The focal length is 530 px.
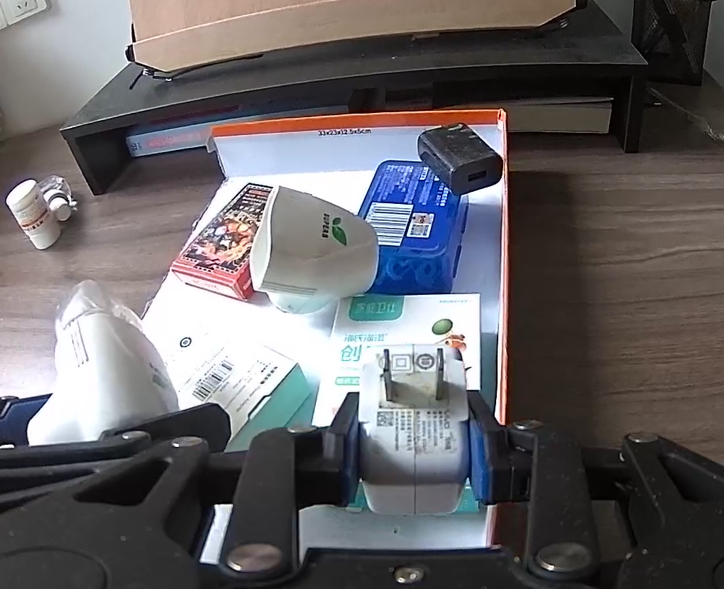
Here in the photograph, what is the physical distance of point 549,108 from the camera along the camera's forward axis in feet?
1.217

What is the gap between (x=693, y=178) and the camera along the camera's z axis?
328mm

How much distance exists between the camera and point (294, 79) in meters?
0.365

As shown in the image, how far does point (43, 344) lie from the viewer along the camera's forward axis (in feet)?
1.084

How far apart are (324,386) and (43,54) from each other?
0.659m

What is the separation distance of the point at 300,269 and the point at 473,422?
13.9 centimetres

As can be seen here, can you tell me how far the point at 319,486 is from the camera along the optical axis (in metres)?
0.094

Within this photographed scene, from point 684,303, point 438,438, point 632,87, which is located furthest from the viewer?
point 632,87

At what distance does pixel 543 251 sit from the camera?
1.005 ft

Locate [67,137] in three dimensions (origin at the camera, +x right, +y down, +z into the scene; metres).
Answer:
(-0.272, -0.138, 0.413)

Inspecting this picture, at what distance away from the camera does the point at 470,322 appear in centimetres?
23.6

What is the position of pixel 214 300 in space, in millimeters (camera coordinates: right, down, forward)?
(-93, 4, 324)

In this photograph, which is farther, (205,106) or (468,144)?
(205,106)

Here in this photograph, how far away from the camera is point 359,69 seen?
14.16 inches

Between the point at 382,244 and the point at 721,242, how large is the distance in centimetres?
21.9

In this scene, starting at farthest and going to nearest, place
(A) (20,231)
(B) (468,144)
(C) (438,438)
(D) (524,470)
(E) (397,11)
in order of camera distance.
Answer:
(A) (20,231)
(E) (397,11)
(B) (468,144)
(C) (438,438)
(D) (524,470)

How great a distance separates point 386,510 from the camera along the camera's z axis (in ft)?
0.398

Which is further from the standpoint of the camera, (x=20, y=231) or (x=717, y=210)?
(x=20, y=231)

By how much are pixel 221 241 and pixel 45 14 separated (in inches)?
20.04

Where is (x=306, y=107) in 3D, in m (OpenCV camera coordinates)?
(-0.045, -0.144, 0.390)

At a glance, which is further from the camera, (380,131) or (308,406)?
(380,131)

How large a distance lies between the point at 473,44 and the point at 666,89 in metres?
0.219

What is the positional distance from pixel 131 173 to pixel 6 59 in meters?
0.380
